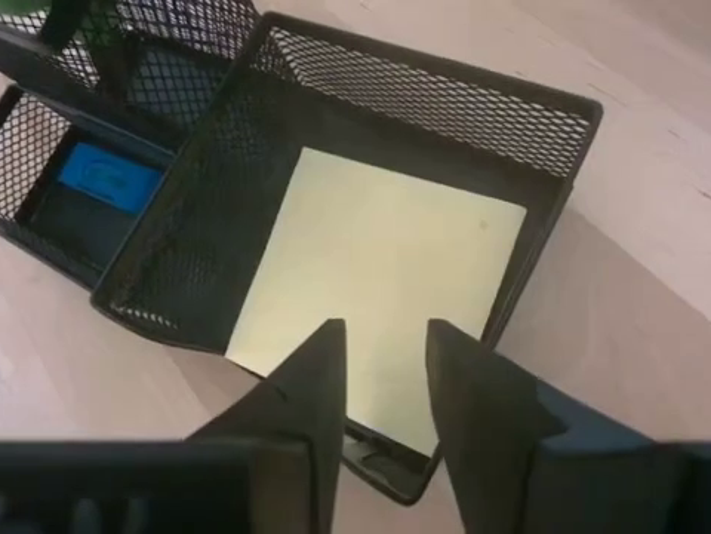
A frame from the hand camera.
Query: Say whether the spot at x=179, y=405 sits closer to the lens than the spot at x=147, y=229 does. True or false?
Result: False
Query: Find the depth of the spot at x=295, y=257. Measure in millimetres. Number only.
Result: 163
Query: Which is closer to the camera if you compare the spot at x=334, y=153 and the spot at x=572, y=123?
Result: spot at x=572, y=123
